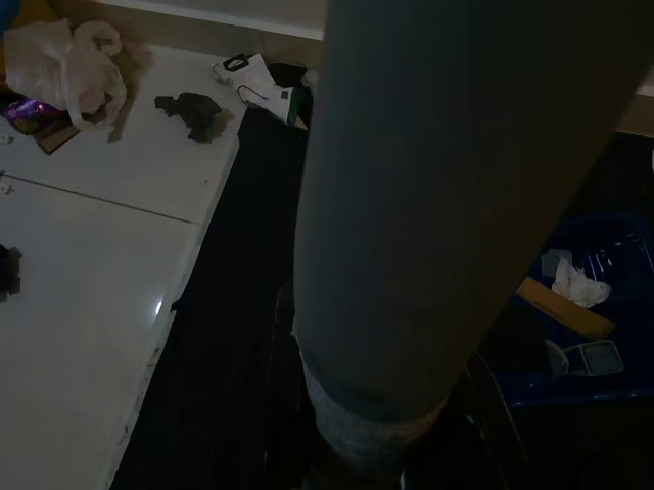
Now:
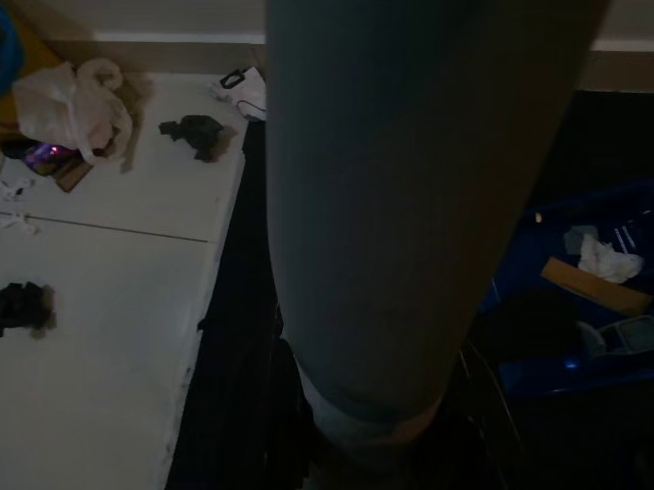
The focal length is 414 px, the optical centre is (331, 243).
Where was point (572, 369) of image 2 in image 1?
[535, 384]
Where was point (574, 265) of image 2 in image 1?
[548, 287]
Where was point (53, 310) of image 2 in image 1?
[18, 275]
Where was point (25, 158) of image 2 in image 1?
[7, 113]
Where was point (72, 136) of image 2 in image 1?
[61, 96]
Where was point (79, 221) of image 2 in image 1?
[57, 185]
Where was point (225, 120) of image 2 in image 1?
[223, 103]
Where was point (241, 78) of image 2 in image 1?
[245, 63]
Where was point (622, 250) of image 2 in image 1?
[593, 277]
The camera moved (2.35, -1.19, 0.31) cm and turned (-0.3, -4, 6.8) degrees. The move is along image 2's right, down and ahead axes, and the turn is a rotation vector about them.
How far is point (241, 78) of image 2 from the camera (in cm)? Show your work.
Same point in image 1: (245, 63)
Lens distortion: small
With the camera's turn undone = (245, 63) rotated by (0.3, 4, -6.8) degrees = (254, 73)
Shift in x = 254 - 241 = 13 px
Pixels from centre = 254 - 331 = -77 px
Depth = (focal length * move right - pixels from centre * move ahead) / shift = (414 * 2.35 - (-77) * 0.31) / 13 = (972.9 - (-23.87)) / 13 = 996.77 / 13 = 76.7 cm
